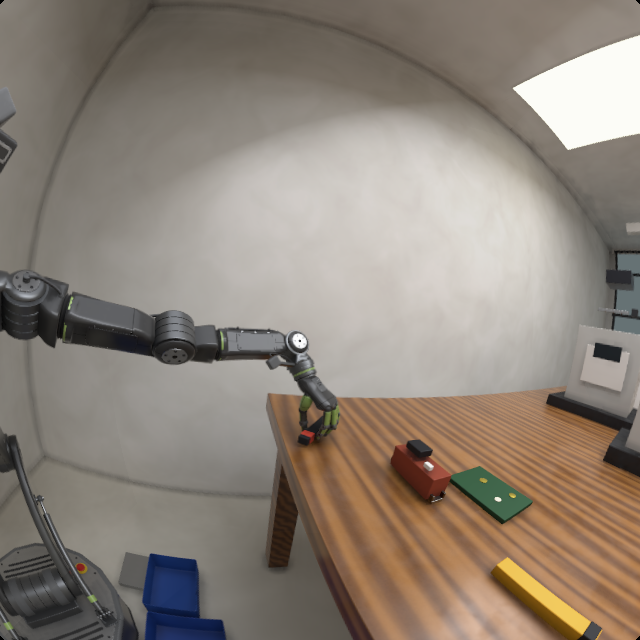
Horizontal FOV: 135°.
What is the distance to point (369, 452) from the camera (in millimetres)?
596

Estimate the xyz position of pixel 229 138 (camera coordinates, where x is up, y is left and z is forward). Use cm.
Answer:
(91.0, 45.4, 109.5)

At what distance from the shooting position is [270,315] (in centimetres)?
127.0

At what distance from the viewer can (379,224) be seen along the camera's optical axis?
138.5cm

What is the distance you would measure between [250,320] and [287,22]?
205.3cm

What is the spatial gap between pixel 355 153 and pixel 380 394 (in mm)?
1379

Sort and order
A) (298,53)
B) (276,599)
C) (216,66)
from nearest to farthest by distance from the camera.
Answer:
(276,599) → (216,66) → (298,53)

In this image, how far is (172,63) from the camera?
0.897m

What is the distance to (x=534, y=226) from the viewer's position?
73.47 inches

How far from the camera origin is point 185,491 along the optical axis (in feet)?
3.987

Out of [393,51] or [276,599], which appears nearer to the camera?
[276,599]

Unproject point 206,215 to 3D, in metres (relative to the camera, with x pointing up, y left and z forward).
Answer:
(0.487, 0.528, 1.122)

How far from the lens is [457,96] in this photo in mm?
1478

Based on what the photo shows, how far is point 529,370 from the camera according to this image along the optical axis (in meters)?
2.034

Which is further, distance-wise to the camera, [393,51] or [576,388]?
[393,51]

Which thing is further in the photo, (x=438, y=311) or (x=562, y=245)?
(x=562, y=245)

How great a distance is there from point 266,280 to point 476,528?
1.199 meters

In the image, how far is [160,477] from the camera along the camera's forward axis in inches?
46.08

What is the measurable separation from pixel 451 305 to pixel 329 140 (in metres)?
1.235

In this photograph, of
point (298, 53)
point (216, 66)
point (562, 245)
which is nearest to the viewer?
point (216, 66)

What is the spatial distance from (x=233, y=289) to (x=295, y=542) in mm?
1297

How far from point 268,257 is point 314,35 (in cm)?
164.8

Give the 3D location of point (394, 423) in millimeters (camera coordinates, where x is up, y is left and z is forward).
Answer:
(-327, -235, 792)
